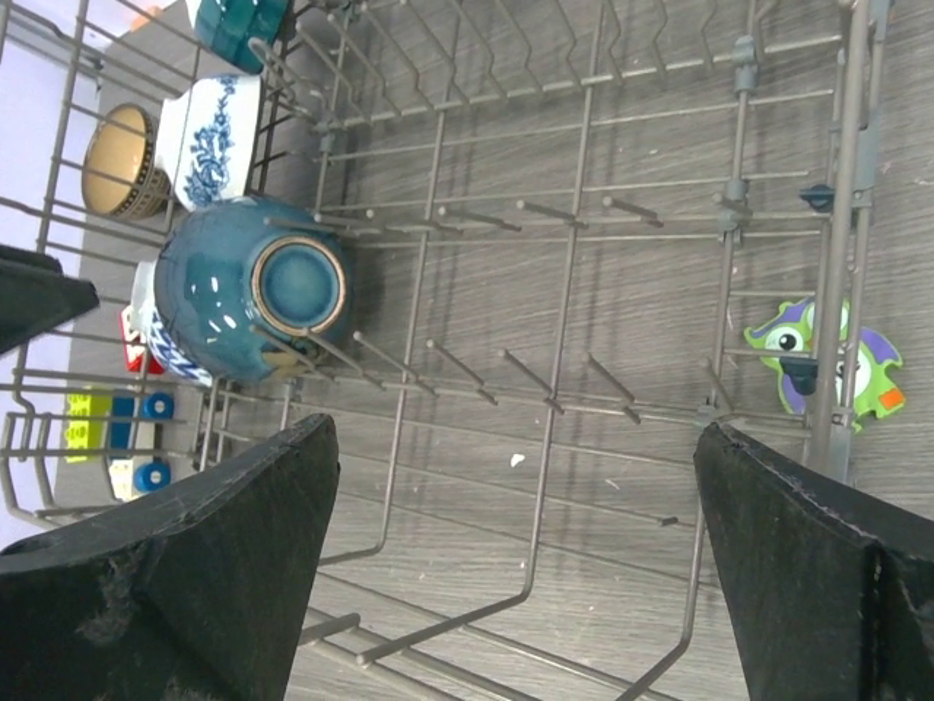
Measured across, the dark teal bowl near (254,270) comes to 113 mm.
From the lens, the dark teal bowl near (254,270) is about 358 mm away.
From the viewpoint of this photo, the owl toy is 307 mm away.
